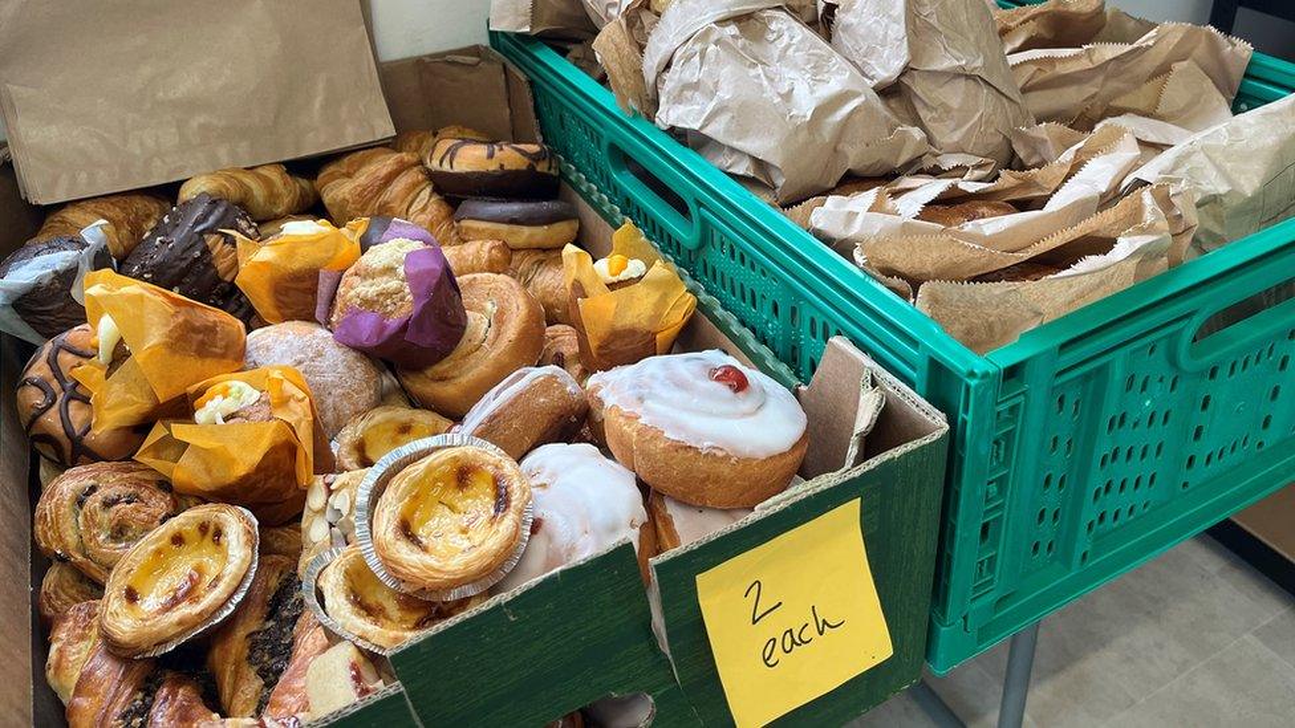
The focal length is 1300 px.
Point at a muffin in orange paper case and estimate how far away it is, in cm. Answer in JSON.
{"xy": [244, 443], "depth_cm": 69.8}
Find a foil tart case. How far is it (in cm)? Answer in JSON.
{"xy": [380, 487], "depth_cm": 63.3}
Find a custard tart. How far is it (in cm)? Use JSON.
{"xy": [378, 604], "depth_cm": 62.8}
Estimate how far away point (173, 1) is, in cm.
96.7
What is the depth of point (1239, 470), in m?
0.77
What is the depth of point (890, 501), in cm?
61.9
